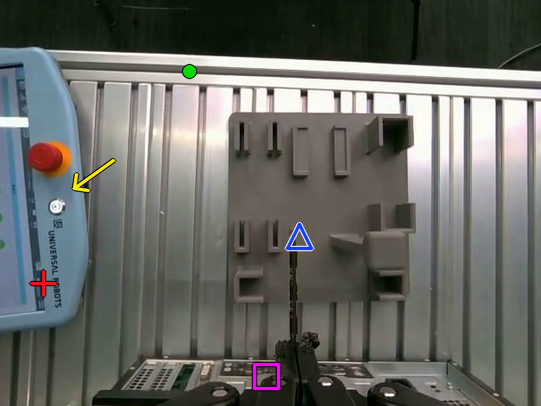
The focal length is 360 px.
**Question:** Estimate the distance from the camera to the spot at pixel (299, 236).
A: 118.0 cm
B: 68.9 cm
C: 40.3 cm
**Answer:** C

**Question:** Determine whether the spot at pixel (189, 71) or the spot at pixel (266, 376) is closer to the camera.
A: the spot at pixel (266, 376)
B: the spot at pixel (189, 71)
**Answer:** A

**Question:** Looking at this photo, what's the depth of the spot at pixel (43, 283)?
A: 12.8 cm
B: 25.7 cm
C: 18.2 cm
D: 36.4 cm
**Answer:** D

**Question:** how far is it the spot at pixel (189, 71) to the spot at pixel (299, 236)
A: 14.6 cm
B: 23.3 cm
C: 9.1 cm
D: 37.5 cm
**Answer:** B

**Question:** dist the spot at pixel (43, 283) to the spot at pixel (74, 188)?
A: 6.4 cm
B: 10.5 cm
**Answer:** B

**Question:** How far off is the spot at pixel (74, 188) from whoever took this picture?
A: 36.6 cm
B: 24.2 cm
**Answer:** A

